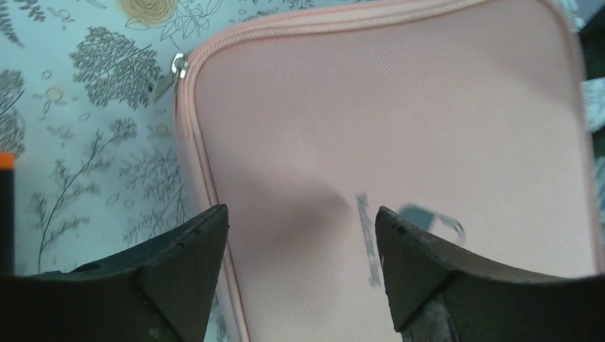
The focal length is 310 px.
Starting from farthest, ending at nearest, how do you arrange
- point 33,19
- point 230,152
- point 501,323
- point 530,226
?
point 33,19 > point 530,226 > point 230,152 > point 501,323

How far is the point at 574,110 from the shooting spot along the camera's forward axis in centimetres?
17.8

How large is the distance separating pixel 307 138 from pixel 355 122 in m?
0.028

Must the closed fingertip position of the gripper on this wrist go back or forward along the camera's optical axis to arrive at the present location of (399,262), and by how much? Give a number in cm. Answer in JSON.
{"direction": "back", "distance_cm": 3.8}

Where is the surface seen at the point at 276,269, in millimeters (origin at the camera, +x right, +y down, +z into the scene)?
(-16, 55, 175)

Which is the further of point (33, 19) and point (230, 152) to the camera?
point (33, 19)

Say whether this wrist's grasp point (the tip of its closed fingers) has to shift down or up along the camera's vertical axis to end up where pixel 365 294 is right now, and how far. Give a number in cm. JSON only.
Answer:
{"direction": "down", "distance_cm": 5.3}

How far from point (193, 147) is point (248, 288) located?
85mm

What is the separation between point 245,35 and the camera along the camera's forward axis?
159 mm

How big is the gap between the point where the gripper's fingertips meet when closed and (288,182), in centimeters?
2.5

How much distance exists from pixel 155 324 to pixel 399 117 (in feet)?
0.489

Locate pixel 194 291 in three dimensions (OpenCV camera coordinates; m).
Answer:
(-0.038, 0.041, 0.106)

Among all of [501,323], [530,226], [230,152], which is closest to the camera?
[501,323]

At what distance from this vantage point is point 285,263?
0.576ft

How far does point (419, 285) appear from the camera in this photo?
0.092 metres

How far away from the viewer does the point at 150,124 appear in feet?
0.785

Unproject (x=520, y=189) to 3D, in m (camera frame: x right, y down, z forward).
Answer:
(0.130, 0.009, 0.183)

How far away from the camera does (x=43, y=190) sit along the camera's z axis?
213 millimetres

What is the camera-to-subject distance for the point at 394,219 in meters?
0.124

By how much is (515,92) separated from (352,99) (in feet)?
0.312

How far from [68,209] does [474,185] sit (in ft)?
0.901

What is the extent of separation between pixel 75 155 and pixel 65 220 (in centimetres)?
4.7

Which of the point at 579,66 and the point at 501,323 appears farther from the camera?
the point at 579,66

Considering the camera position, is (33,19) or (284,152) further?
(33,19)

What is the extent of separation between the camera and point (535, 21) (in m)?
0.169

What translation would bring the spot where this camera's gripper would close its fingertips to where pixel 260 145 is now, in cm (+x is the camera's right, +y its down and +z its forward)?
(-2.1, -3.4, 1.6)

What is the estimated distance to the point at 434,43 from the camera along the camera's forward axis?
0.167 meters
